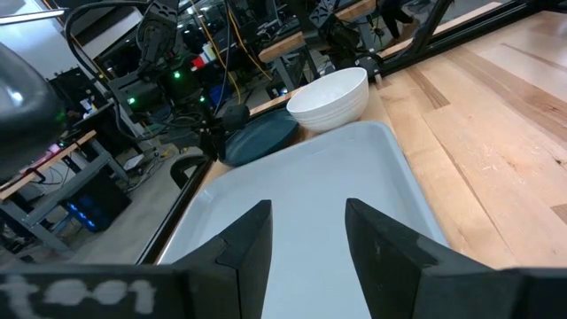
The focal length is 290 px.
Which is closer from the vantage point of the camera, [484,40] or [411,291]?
[411,291]

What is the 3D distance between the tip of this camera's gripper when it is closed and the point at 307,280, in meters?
0.209

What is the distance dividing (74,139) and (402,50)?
3656 millimetres

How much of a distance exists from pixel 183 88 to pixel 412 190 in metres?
0.393

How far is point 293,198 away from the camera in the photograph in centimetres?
41.9

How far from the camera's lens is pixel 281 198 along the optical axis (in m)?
0.434

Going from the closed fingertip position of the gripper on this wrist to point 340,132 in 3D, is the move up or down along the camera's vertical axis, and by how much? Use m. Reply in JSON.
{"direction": "up", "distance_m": 0.068}

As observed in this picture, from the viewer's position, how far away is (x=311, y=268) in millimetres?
301

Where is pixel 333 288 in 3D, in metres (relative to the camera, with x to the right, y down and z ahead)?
(0.046, 0.120, 0.271)

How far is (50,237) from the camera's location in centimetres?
266.1

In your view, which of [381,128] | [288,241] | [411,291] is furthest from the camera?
[381,128]

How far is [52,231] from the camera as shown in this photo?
2.798 metres

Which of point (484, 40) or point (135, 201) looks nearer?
point (484, 40)

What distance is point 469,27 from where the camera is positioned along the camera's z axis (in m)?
0.581

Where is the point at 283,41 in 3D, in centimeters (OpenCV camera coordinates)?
(-1.5, -78.6, 185.6)

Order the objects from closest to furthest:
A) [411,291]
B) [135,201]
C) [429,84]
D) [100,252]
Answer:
[411,291] < [429,84] < [100,252] < [135,201]

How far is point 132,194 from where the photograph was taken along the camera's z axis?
3.476 meters

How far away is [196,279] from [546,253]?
27.6 centimetres

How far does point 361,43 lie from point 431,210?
0.503 metres

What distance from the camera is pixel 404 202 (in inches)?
12.07

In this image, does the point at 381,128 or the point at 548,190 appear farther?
the point at 381,128

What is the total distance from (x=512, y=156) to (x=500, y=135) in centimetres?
4.3

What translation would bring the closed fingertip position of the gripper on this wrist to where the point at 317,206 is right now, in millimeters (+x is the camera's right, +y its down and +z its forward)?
(32, 38, 269)

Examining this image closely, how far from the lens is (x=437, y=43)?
0.589 m

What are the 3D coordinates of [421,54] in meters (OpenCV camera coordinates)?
(0.285, -0.226, 0.597)

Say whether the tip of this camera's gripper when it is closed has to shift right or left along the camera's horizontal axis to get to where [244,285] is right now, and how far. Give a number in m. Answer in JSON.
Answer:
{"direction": "left", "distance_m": 0.019}

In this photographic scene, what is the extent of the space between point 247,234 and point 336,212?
0.290 meters
